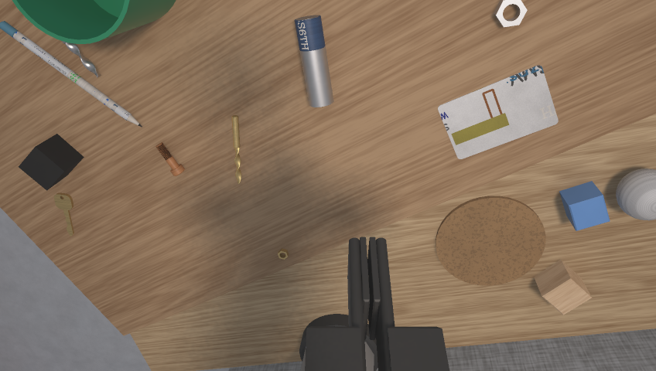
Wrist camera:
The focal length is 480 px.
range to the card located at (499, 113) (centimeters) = 39.9
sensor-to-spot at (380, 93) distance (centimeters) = 40.4
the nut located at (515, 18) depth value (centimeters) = 35.7
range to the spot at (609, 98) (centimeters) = 38.3
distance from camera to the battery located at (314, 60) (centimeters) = 37.7
